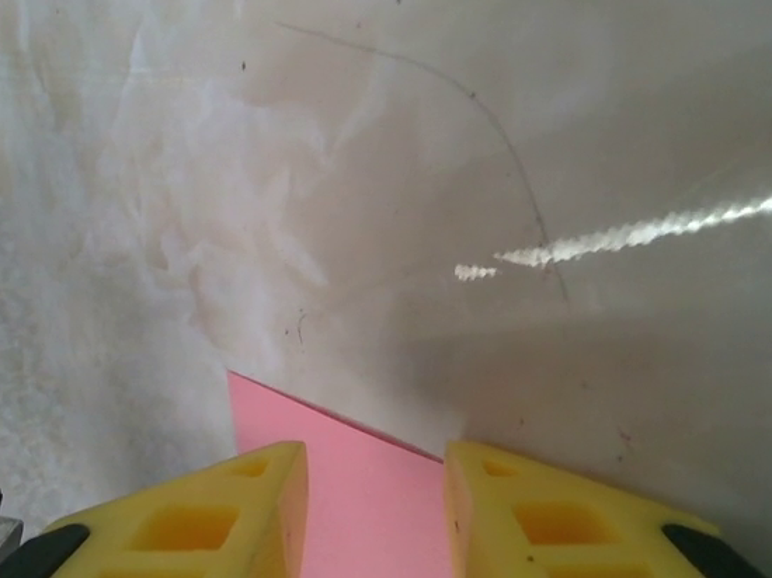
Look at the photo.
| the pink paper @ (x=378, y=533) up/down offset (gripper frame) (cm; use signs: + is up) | -2.9 |
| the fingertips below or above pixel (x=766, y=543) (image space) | above |
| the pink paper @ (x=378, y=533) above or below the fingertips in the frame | below |
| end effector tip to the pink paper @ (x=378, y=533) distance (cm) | 3.1 |
